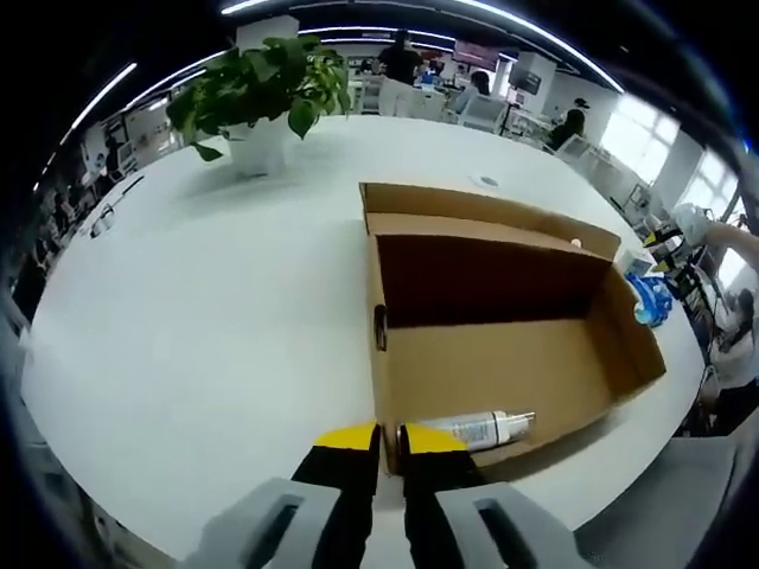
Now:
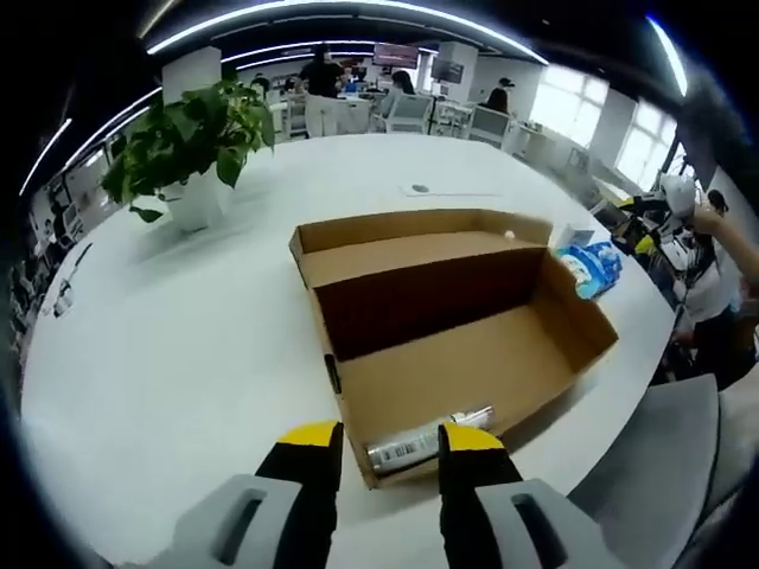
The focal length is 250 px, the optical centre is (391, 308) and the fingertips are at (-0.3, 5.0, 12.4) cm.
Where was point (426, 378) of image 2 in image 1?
[473, 365]
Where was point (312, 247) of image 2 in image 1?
[375, 207]
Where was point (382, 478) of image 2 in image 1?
[406, 463]
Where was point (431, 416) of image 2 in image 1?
[472, 408]
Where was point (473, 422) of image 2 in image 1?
[512, 425]
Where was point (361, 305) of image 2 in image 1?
[421, 268]
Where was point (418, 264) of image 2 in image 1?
[485, 240]
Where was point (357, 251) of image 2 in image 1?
[422, 219]
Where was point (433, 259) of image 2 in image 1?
[501, 239]
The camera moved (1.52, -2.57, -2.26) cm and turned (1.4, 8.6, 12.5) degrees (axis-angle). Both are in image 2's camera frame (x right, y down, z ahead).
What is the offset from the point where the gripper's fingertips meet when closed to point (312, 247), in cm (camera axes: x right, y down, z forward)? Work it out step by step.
Same point in image 1: (375, 207)
Lens distortion: small
Corrected for the turn = (375, 207) rotated by (-1.4, -8.6, -12.5) degrees = (316, 221)
Disparity in y = 221 - 247 = -26 px
Pixels from centre = 221 - 308 = -87 px
Depth = (focal length * move down - pixels from centre * move ahead) / disparity = (250 * (-2.57) - (-87) * (-2.26)) / (-26) = (-642.5 - 196.62) / (-26) = -839.12 / (-26) = 32.3 cm
Right of the camera ~ -10.8 cm
Down from the camera ~ -8.4 cm
Offset = (right, down, depth) - fingertips = (-10.8, -8.4, 32.3) - (-0.3, 5.0, 12.4) = (-10.5, -13.4, 19.9) cm
Between the fingers? no
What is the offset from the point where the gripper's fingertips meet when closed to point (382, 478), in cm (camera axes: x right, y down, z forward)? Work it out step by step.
Same point in image 1: (406, 463)
Lens distortion: too large to triangulate
Estimated depth ~ 16.6 cm
Right of the camera ~ -0.7 cm
Down from the camera ~ 13.5 cm
Offset = (right, down, depth) - fingertips = (-0.7, 13.5, 16.6) - (-0.3, 5.0, 12.4) = (-0.4, 8.5, 4.2) cm
Between the fingers? no
